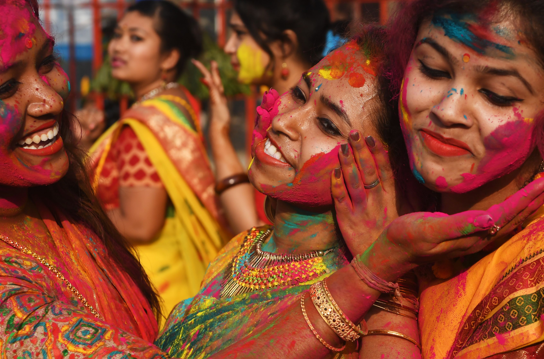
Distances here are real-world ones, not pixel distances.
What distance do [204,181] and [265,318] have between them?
87.9 inches

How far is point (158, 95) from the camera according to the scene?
4458mm

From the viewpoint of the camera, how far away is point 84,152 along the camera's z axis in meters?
2.57

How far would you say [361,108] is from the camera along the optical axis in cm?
196

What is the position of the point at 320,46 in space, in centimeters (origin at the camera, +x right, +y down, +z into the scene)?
(24, -66, 310)

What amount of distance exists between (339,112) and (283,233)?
0.47 metres

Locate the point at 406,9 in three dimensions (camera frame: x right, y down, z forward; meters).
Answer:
(0.40, -0.50, 1.85)

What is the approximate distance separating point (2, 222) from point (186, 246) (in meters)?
2.04

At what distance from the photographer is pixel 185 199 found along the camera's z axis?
3.99 m

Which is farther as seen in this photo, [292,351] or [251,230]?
[251,230]

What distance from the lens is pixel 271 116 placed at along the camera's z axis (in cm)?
216

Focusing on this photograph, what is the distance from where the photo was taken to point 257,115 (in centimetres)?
223

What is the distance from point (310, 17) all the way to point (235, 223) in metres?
1.41

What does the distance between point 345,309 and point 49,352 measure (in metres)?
0.78

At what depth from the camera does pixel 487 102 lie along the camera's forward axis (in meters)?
1.59

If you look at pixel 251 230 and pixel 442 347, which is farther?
pixel 251 230

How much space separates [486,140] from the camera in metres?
1.60

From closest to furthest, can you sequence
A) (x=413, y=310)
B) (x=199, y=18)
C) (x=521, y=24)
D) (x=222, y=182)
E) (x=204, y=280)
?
(x=521, y=24), (x=413, y=310), (x=204, y=280), (x=222, y=182), (x=199, y=18)

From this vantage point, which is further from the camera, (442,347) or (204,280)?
(204,280)

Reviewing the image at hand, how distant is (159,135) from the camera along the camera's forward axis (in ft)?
13.3

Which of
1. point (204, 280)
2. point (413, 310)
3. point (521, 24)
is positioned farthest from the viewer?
point (204, 280)

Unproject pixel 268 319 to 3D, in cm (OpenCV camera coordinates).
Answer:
(-1, 42, 187)

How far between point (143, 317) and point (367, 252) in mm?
1015
